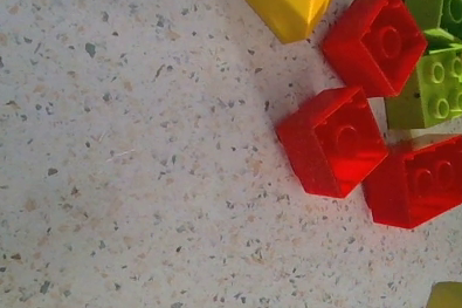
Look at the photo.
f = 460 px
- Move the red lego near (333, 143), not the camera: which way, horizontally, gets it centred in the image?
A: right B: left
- B
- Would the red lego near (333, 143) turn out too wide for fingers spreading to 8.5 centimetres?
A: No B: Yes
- A
